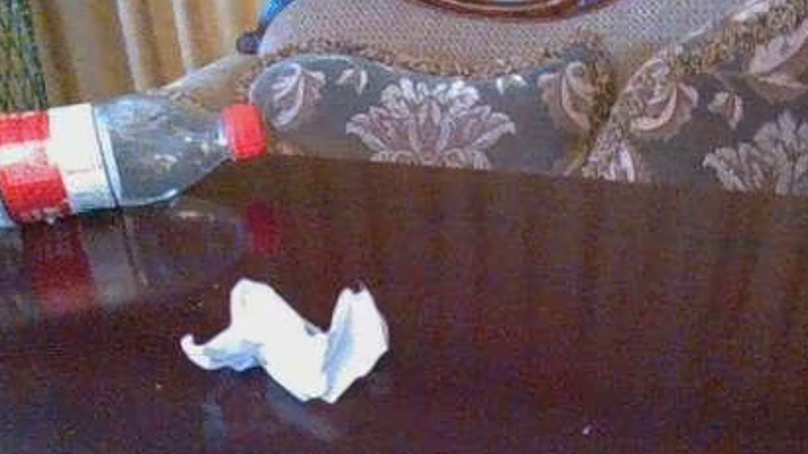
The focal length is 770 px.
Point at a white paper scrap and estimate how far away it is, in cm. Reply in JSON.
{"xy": [313, 362], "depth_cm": 29.0}
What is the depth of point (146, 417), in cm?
29.1
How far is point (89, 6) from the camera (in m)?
2.43
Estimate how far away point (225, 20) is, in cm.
235.5
